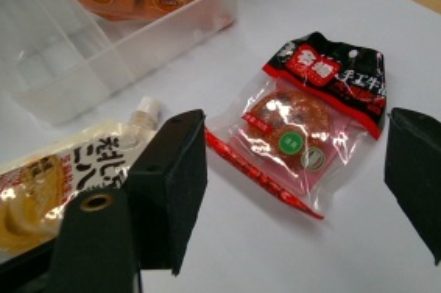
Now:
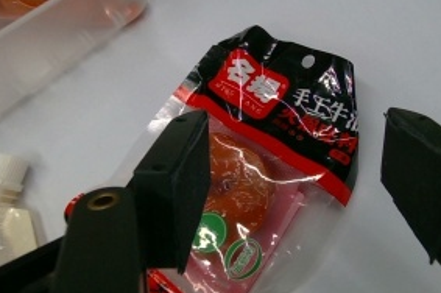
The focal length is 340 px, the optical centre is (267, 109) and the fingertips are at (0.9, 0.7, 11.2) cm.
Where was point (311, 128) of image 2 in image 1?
[355, 92]
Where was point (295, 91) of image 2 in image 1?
[344, 71]
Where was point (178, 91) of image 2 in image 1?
[265, 67]
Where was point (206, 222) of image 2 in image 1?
[289, 137]
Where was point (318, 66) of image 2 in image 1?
[360, 56]
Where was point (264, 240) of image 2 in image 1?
[326, 151]
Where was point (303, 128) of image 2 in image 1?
[349, 92]
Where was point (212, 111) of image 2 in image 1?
[289, 79]
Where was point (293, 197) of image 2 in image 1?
[344, 129]
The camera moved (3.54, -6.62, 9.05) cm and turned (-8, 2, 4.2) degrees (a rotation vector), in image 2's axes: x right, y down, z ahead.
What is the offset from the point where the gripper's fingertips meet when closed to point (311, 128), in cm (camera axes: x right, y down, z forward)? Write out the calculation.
In image 1: (355, 92)
Lens distortion: small
Without the rotation = (355, 92) rotated by (8, -2, -4.2) degrees = (341, 38)
Shift in y = 38 − 128 = -90 px
Pixels from centre = 38 − 109 = -71 px
Depth = (focal length × move down − pixels from centre × move ahead) / shift = (340 × (-6.62) − (-71) × 9.05) / (-90) = (-2250.8 − (-642.55)) / (-90) = -1608.25 / (-90) = 17.9 cm
Right of the camera = (x − centre x) × depth / focal length = (311 − 267) × 17.9 / 340 = 2.3 cm
Down from the camera = (y − centre y) × depth / focal length = (128 − 109) × 17.9 / 340 = 1.0 cm
Offset = (right, down, depth) − fingertips = (2.3, 1.0, 17.9) − (0.9, 0.7, 11.2) = (1.4, 0.3, 6.7) cm
Between the fingers? no
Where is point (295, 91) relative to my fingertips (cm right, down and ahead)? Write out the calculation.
In image 1: (344, 71)
Lens distortion: small
Without the rotation = (344, 71) rotated by (8, -2, -4.2) degrees = (329, 17)
Shift in y = 17 − 91 = -74 px
Pixels from centre = 17 − 109 = -92 px
Depth = (focal length × move down − pixels from centre × move ahead) / shift = (340 × (-6.62) − (-92) × 9.05) / (-74) = (-2250.8 − (-832.6)) / (-74) = -1418.2 / (-74) = 19.2 cm
Right of the camera = (x − centre x) × depth / focal length = (295 − 267) × 19.2 / 340 = 1.6 cm
Down from the camera = (y − centre y) × depth / focal length = (91 − 109) × 19.2 / 340 = -1.0 cm
Offset = (right, down, depth) − fingertips = (1.6, -1.0, 19.2) − (0.9, 0.7, 11.2) = (0.7, -1.7, 8.0) cm
Between the fingers? no
